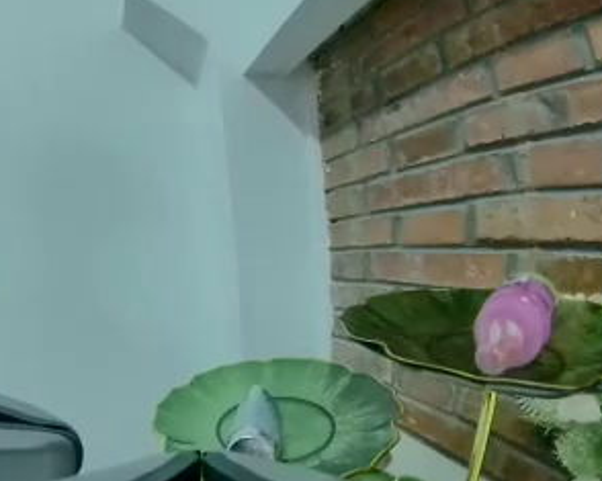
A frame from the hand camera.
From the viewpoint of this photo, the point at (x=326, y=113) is 63.5cm away.
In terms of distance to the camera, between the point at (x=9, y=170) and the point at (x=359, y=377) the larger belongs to the point at (x=9, y=170).
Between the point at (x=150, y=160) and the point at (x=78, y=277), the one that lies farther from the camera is the point at (x=150, y=160).
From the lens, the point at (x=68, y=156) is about 51.4cm away.
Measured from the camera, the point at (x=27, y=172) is 46.8cm away.
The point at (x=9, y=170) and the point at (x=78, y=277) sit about 27.1cm from each other.
